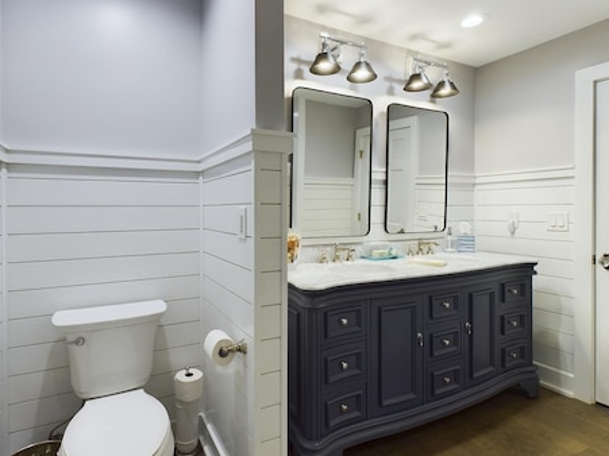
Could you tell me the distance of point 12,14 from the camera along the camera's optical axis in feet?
4.47

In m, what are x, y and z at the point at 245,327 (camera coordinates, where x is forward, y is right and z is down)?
(1.27, -0.24, 0.38)

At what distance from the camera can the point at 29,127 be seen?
141 cm

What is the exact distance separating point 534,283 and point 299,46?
240 centimetres

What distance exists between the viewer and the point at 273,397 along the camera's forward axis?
4.06 feet

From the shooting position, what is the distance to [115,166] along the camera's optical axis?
157cm

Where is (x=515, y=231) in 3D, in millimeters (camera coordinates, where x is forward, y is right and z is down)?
(2790, 1608, 28)

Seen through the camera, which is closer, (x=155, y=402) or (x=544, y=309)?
(x=155, y=402)

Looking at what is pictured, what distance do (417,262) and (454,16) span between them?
5.19ft

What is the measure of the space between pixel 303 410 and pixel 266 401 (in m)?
0.42

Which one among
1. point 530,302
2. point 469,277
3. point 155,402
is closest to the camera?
point 155,402

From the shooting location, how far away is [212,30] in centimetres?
159

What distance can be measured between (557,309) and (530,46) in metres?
1.94

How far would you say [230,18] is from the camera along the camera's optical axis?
4.53 ft

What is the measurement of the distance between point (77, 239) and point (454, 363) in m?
2.11

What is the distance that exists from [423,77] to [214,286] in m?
2.03

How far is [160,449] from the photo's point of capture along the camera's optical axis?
1071 mm

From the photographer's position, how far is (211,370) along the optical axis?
166 cm

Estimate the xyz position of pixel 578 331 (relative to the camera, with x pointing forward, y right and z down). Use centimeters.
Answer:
(246, 181, 70)

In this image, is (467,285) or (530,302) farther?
(530,302)

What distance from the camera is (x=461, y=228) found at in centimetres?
285

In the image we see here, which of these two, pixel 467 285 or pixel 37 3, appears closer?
pixel 37 3

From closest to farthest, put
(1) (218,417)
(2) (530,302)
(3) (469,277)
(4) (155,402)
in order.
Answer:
(4) (155,402)
(1) (218,417)
(3) (469,277)
(2) (530,302)
